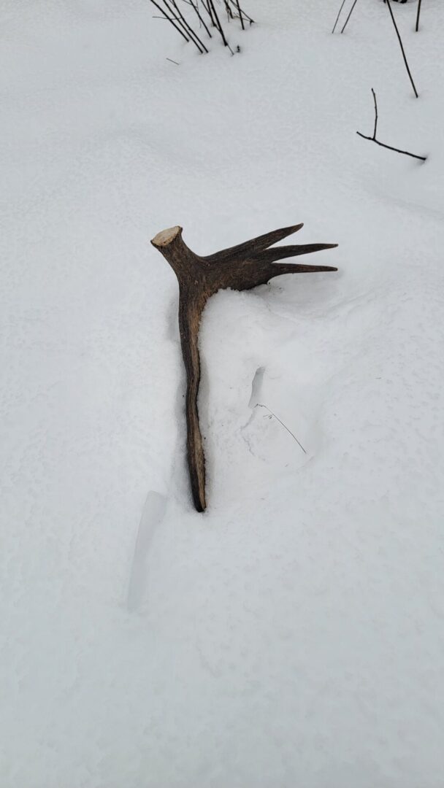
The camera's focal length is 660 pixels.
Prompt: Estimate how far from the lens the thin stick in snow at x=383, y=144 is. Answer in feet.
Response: It's roughly 5.8 feet from the lens.

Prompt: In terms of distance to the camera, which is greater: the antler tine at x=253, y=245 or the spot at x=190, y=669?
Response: I think the antler tine at x=253, y=245.

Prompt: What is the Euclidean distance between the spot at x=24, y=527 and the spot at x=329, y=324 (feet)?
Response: Roughly 2.5 feet in a straight line.

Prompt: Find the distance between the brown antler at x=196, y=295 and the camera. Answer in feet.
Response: It's about 4.8 feet away.

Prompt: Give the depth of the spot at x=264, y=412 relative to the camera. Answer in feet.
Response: 4.6 feet.

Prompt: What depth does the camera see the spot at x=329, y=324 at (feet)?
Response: I'd estimate 4.8 feet.

